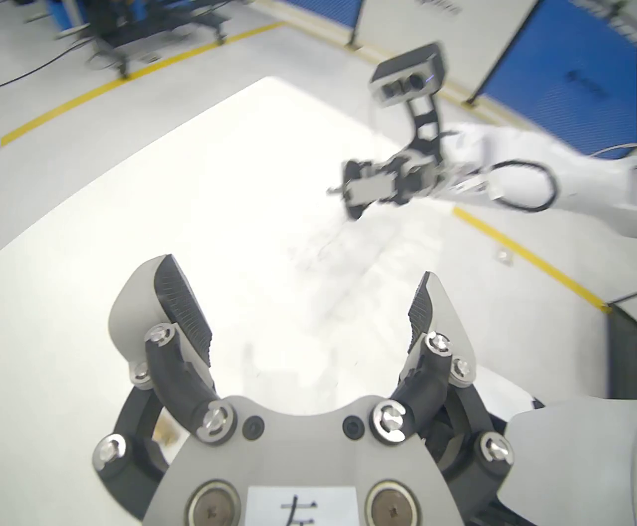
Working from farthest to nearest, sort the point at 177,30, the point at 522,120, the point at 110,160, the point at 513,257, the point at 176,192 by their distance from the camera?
the point at 522,120, the point at 177,30, the point at 513,257, the point at 110,160, the point at 176,192

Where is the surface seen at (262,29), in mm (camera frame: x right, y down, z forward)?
(-493, -2383, 2275)

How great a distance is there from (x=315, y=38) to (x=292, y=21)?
0.39 metres

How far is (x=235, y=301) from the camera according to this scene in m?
0.34

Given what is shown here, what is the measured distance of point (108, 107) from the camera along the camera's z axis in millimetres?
1413

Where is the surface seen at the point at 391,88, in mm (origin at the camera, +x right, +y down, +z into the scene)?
(90, -193, 254)

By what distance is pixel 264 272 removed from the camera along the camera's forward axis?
373mm

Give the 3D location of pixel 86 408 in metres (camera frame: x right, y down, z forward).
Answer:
(-0.257, 0.166, 0.252)

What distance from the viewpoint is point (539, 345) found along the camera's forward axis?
1256 millimetres

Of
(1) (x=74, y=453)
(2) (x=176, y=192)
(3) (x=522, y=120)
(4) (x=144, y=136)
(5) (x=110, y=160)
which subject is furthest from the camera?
(3) (x=522, y=120)

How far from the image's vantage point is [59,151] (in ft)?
3.97

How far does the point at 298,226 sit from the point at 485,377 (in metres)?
0.78

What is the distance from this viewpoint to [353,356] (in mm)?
350

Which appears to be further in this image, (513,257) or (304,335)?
(513,257)

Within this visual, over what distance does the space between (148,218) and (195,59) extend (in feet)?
7.37

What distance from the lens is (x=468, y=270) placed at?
135.9 cm

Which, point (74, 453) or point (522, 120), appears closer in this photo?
point (74, 453)

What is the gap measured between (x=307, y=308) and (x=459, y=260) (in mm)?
1349

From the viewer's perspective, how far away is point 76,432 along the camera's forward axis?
0.24m

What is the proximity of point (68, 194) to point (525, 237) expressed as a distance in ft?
9.19

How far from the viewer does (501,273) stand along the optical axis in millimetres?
1414

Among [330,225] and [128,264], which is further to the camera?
[330,225]

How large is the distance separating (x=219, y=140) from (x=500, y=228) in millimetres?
1871
